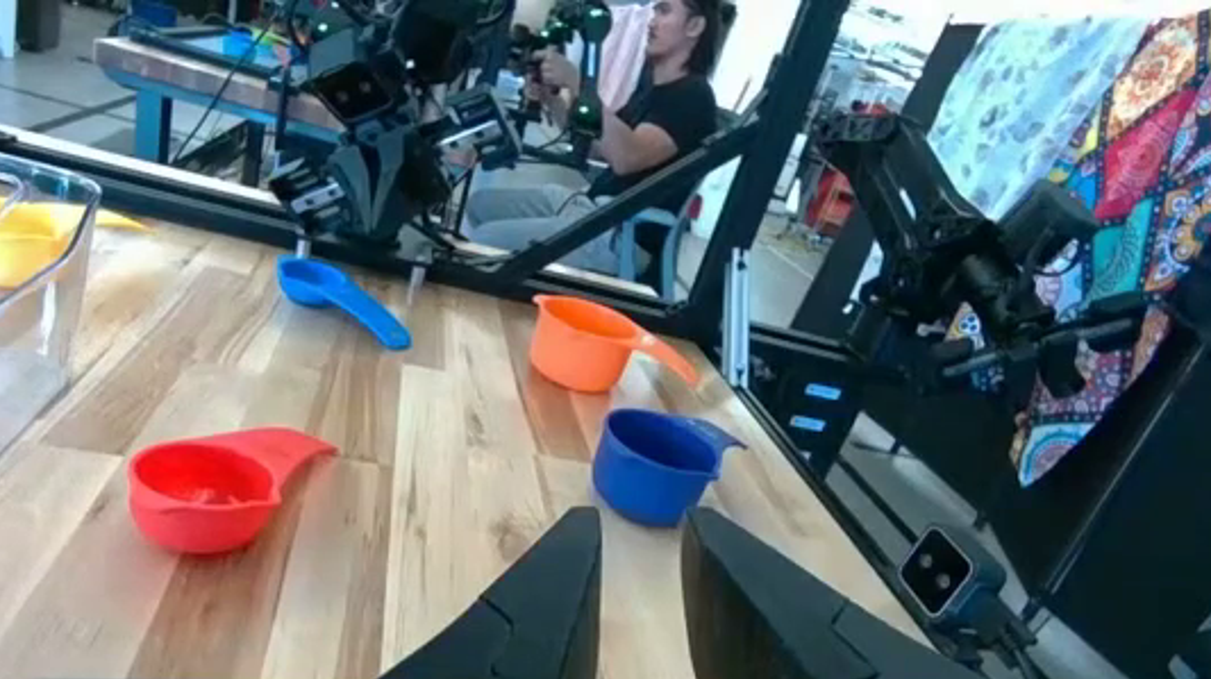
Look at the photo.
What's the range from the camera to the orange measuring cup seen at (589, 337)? around 58.5 cm
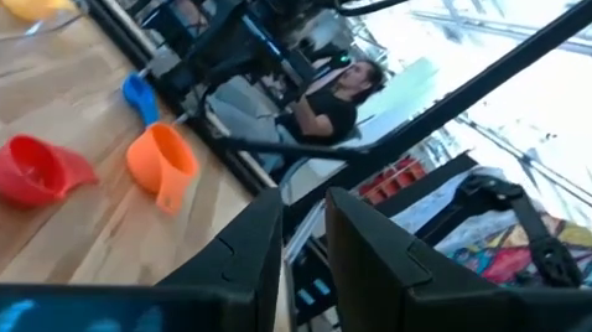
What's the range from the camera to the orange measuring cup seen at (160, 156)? around 48.1 cm
